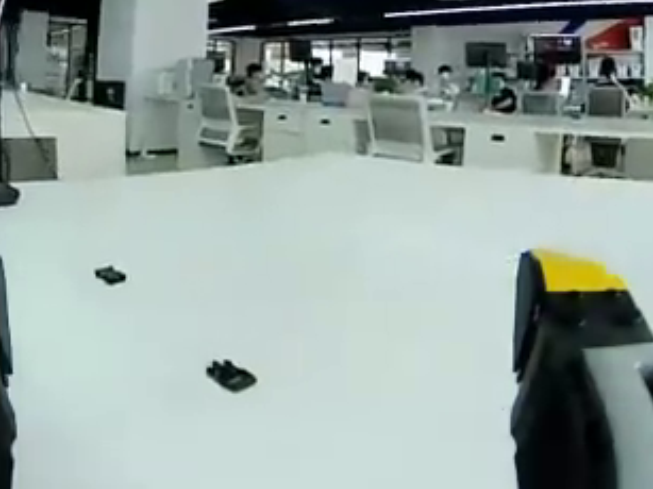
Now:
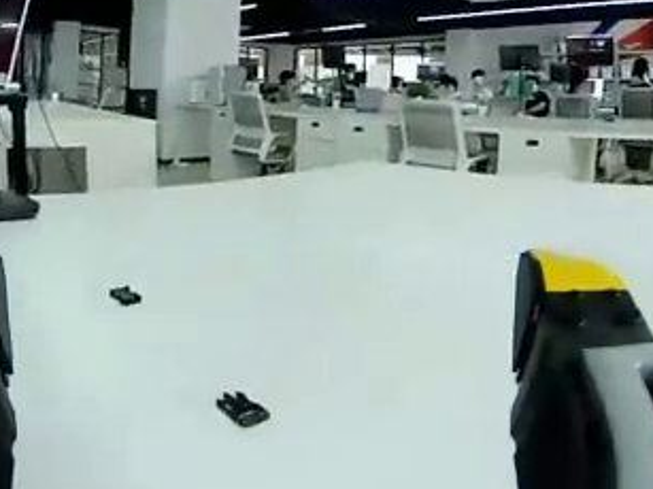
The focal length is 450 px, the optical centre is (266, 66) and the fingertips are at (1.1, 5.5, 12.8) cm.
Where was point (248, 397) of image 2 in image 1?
[236, 364]
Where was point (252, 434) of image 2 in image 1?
[241, 400]
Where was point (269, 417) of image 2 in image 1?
[256, 382]
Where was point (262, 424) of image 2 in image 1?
[250, 388]
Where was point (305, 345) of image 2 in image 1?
[287, 321]
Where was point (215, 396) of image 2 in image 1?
[205, 365]
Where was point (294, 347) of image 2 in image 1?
[276, 323]
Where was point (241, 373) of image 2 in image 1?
[228, 346]
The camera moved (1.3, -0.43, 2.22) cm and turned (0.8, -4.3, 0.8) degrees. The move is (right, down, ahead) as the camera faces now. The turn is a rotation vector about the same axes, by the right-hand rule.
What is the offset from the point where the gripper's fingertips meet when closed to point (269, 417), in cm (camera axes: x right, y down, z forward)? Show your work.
Same point in image 1: (256, 382)
Lens distortion: large, but it has little effect on this depth
Corrected for the turn = (256, 382) rotated by (-0.8, 4.3, -0.8) degrees = (294, 392)
Disparity in x = 294 - 269 = 25 px
Pixels from centre = 294 - 266 = 28 px
Depth = (focal length × move right - pixels from centre × move ahead) / disparity = (450 × 1.3 - 28 × 2.22) / 25 = (585 - 62.16) / 25 = 522.84 / 25 = 20.9 cm
Right of the camera ≈ 0.2 cm
Down from the camera ≈ 21.2 cm
Offset = (right, down, depth) - fingertips = (0.2, 21.2, 20.9) - (1.1, 5.5, 12.8) = (-0.9, 15.7, 8.1) cm
If I closed now, would that point be between the fingertips? no
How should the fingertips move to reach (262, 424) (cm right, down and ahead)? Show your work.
Same point in image 1: (250, 388)
Lens distortion: large, but it has little effect on this depth
Corrected for the turn = (250, 388) rotated by (-0.8, 4.3, -0.8) degrees = (288, 398)
Disparity in x = 288 - 262 = 26 px
Pixels from centre = 288 - 266 = 22 px
Depth = (focal length × move right - pixels from centre × move ahead) / disparity = (450 × 1.3 - 22 × 2.22) / 26 = (585 - 48.84) / 26 = 536.16 / 26 = 20.6 cm
Right of the camera ≈ -0.2 cm
Down from the camera ≈ 21.5 cm
Offset = (right, down, depth) - fingertips = (-0.2, 21.5, 20.6) - (1.1, 5.5, 12.8) = (-1.3, 16.0, 7.8) cm
If I closed now, would that point be between the fingertips? no
